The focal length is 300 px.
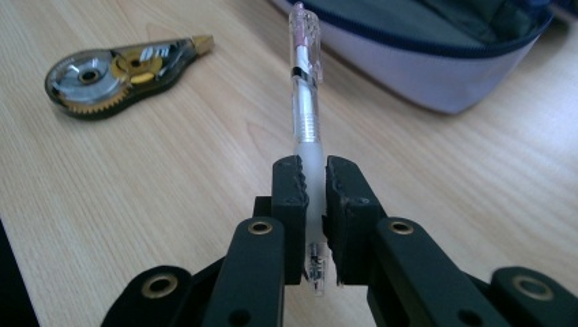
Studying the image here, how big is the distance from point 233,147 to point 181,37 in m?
0.110

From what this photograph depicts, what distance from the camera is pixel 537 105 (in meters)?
0.186

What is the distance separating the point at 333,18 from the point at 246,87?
6.7cm

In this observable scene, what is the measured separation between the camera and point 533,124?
0.177m

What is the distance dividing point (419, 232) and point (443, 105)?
122 mm

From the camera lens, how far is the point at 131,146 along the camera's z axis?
0.168 metres

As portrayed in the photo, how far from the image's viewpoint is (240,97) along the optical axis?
0.187m

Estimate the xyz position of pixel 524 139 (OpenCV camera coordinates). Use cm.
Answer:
(13.7, -1.4, 17.1)

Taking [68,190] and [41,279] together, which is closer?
[41,279]

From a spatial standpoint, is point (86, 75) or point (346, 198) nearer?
point (346, 198)

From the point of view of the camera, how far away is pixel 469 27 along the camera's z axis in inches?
8.30

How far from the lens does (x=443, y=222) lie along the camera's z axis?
0.145 m

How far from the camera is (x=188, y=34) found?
0.220 m

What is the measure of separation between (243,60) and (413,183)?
5.37 inches

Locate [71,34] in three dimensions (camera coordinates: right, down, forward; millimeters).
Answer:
(-162, -96, 220)

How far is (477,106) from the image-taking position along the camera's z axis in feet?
0.605

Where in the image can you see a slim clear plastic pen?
(304, 102)

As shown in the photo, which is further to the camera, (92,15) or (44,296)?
(92,15)
